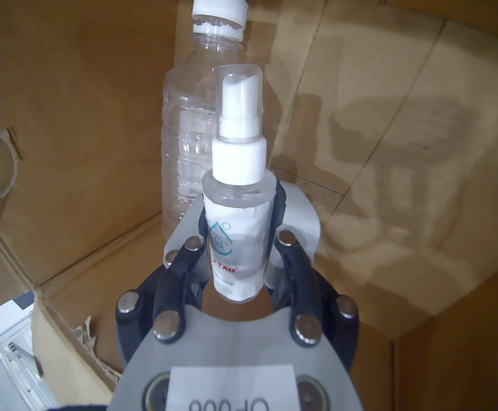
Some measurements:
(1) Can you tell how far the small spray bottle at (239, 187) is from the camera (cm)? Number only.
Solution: 9.2
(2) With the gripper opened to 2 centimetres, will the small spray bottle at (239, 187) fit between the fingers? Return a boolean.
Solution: False
